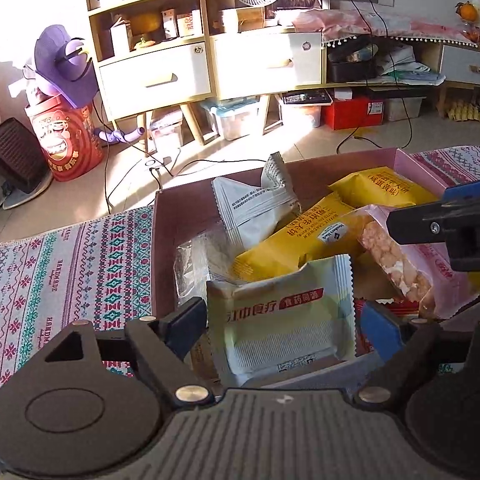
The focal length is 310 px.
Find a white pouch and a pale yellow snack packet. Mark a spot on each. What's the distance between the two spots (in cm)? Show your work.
White pouch: pixel (251, 211), depth ~ 23.8 cm
Pale yellow snack packet: pixel (382, 186), depth ~ 24.7 cm
Offset in the image plane ~ 10.9 cm
Depth offset = 24.7 - 23.8 = 0.9 cm
Straight-line distance = sqrt(offset in the image plane**2 + depth offset**2) = sqrt(10.9**2 + 0.9**2) = 10.9 cm
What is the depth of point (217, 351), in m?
0.153
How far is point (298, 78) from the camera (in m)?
1.000
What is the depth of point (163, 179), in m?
0.951
